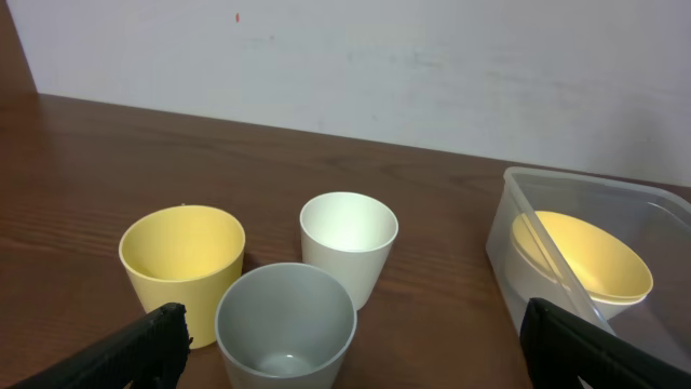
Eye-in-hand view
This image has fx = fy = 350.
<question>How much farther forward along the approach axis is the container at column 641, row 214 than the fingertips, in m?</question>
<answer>Around 0.244 m forward.</answer>
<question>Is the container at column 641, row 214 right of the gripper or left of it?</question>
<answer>I'm going with right.</answer>
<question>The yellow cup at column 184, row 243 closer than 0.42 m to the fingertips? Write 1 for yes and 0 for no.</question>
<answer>1</answer>
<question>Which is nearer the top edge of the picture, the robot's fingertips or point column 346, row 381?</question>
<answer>The robot's fingertips are nearer the top of the picture than point column 346, row 381.</answer>
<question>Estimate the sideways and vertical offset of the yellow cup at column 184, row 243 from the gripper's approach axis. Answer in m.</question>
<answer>It's 0.127 m to the left and 0.079 m down in the gripper's frame.</answer>
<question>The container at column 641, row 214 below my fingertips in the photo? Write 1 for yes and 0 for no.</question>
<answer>0.</answer>
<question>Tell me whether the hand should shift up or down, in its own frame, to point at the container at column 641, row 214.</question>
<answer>To aim directly at the container at column 641, row 214, the end effector must shift, in its own frame, down.</answer>
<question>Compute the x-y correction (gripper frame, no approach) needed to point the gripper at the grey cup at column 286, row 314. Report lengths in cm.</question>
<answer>Aligning the claw with the grey cup at column 286, row 314 in the gripper's own frame takes 4.2 cm to the left and 10.8 cm down.</answer>
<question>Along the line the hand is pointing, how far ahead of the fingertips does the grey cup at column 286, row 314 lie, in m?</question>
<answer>Estimated 0.109 m.</answer>
